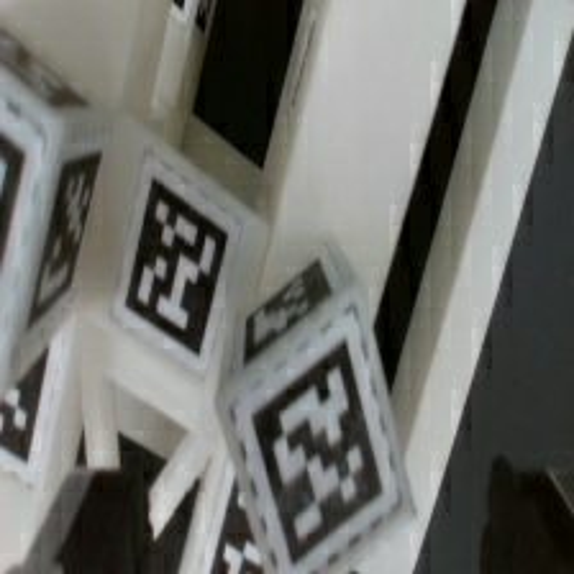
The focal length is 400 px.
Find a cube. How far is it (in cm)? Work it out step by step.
Position in the image: (303, 408)
Edge pixels: (225, 434), (385, 397)
Apparent span = sqrt((385 - 225)^2 + (434 - 397)^2) = 164 px
Physical span: about 2.9 cm
Distance from the camera = focal length * physical span / apparent span = 400 * 2.9 / 164 = 7.1 cm
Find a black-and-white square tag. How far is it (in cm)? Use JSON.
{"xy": [75, 193], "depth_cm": 7.7}
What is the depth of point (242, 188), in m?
0.184
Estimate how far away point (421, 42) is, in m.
0.093
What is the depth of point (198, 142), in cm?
17.9
